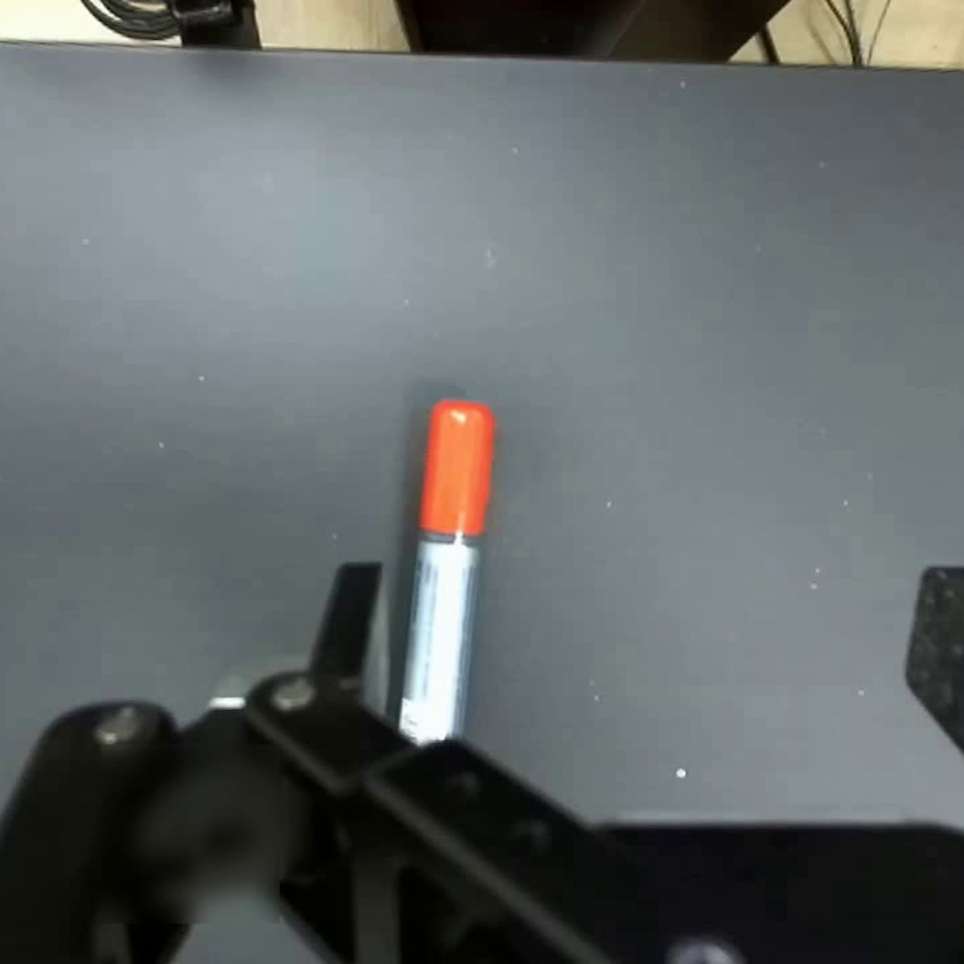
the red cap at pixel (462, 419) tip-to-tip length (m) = 0.04
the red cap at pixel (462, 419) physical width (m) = 0.02
